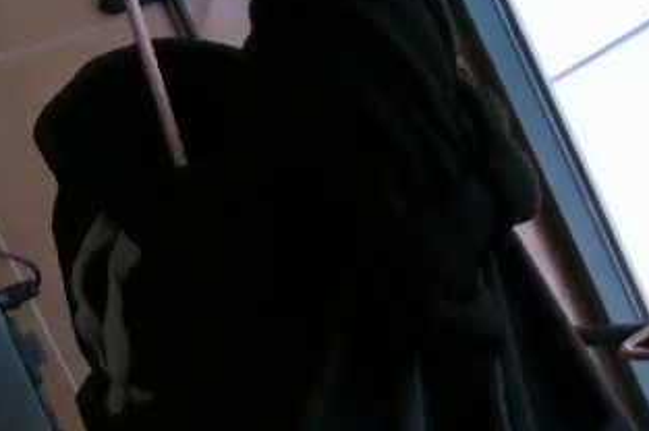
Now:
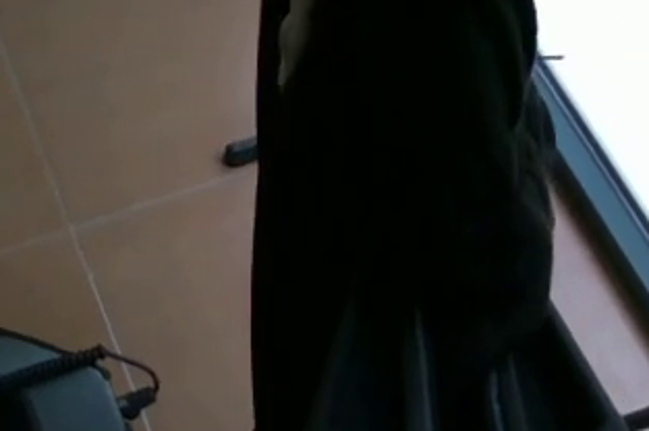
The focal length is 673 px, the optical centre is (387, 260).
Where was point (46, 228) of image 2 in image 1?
out of view
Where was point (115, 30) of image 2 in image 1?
out of view
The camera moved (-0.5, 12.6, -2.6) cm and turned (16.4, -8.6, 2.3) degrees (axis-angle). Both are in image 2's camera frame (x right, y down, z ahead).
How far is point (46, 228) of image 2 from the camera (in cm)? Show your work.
Same point in image 1: out of view, so can't triangulate
Depth ≈ 120.9 cm
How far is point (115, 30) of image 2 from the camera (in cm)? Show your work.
Same point in image 1: out of view, so can't triangulate
Depth ≈ 140.3 cm
